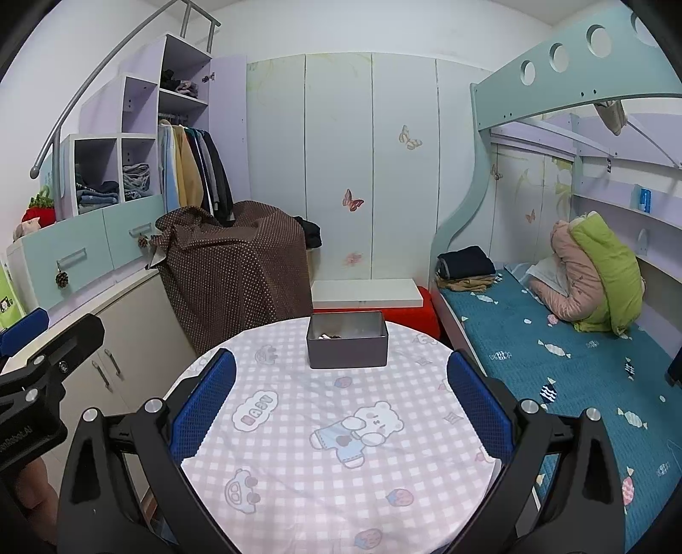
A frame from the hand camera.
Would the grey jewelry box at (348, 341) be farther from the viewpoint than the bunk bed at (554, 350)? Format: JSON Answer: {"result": false}
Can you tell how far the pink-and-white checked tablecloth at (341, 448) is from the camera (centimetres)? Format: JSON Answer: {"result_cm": 30.7}
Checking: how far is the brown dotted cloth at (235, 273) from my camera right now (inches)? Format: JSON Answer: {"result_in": 34.3}
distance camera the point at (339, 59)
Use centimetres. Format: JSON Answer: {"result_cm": 117.5}
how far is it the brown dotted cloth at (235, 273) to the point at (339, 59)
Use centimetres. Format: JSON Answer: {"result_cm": 137.9}
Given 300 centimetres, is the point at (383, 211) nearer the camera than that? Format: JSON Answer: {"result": true}
